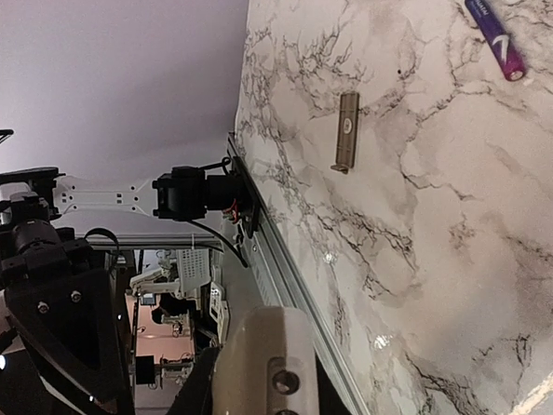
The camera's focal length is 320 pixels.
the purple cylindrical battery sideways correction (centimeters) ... right 9.8
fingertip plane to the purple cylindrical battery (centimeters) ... 3.9
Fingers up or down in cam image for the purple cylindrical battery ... up
